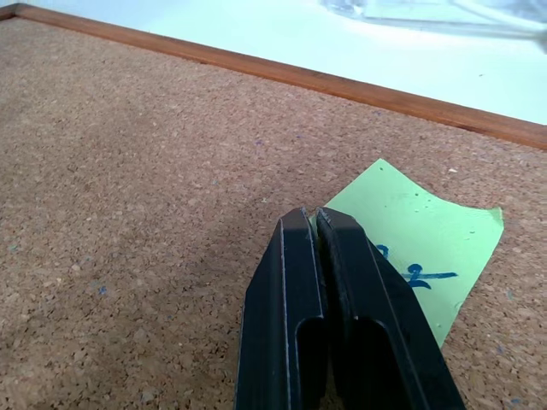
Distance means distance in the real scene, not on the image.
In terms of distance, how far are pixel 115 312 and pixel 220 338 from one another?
0.031 meters

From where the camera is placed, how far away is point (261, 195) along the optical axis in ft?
0.412

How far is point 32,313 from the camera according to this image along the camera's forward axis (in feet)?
0.304

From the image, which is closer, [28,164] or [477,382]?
[477,382]

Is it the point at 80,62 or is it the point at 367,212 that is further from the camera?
the point at 80,62

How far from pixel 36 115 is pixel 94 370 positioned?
0.130 meters

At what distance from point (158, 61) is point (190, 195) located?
119 mm

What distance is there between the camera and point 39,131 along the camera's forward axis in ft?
0.489

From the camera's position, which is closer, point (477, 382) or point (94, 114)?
point (477, 382)

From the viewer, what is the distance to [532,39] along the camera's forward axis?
254 millimetres

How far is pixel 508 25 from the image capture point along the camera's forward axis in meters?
0.259

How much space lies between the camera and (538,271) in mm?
105

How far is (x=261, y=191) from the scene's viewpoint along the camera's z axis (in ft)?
0.415

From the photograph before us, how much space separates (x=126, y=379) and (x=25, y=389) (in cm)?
2.4

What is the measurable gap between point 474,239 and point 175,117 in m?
0.134

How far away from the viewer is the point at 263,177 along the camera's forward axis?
13.2 cm

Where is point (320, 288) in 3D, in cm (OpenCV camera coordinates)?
(1.0, 1.6, 6.6)

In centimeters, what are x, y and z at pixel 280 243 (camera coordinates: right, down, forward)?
(0.3, 0.9, 8.1)

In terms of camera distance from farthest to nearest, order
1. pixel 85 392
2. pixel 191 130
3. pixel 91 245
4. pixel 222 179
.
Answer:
pixel 191 130 → pixel 222 179 → pixel 91 245 → pixel 85 392

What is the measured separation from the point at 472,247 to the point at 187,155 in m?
0.111

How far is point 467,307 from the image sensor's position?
0.316ft

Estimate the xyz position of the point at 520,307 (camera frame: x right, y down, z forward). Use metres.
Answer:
(0.073, 0.030, 0.097)

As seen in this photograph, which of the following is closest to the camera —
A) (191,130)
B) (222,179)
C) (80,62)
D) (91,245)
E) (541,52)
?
(91,245)
